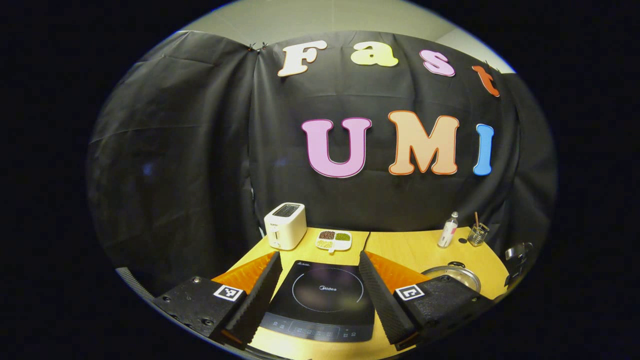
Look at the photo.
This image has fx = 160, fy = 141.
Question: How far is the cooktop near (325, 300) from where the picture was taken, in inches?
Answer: 12.2 inches.

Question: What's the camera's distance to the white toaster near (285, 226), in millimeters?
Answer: 570 millimeters.

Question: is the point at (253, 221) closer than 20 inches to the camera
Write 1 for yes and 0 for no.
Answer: 0

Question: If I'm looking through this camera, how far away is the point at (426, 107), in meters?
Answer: 0.500 meters.

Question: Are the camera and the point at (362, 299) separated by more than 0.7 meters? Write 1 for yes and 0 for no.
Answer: 0

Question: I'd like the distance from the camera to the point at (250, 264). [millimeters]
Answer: 112 millimeters.

